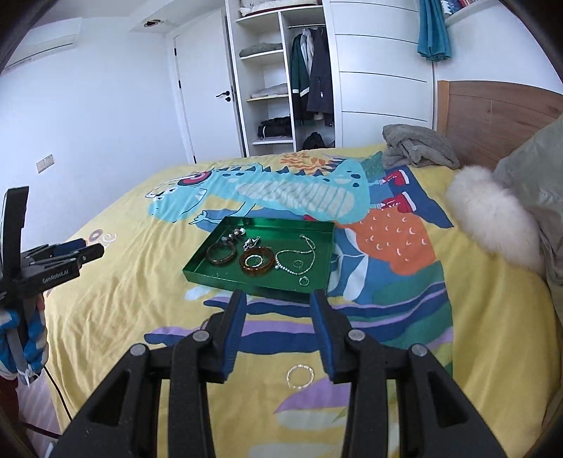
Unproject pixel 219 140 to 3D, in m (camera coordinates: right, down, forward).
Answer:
(-0.649, -1.058, 2.129)

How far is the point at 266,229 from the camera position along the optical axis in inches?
22.33

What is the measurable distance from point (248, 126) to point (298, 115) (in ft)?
1.361

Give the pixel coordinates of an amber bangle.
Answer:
(257,262)

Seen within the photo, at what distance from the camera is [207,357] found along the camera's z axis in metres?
0.069

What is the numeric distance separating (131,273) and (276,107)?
1913 mm

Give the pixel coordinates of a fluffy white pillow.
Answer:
(493, 218)

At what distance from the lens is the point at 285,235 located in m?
0.539

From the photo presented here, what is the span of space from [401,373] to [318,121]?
188.6cm

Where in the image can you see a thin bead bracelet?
[300,376]

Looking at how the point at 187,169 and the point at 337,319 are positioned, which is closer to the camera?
the point at 337,319

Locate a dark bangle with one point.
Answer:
[221,254]

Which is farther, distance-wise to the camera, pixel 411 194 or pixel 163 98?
pixel 163 98

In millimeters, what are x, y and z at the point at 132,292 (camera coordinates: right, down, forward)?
(-359, 135, 429)

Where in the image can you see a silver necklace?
[297,257]

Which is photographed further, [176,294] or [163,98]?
[163,98]

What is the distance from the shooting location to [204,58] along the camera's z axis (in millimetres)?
1565

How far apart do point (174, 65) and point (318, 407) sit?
3030 millimetres

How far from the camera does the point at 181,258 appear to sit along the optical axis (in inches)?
20.24

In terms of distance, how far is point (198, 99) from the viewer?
1.922m

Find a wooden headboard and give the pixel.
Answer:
[493, 113]

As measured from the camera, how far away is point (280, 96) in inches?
55.34

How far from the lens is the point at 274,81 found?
1.691 m
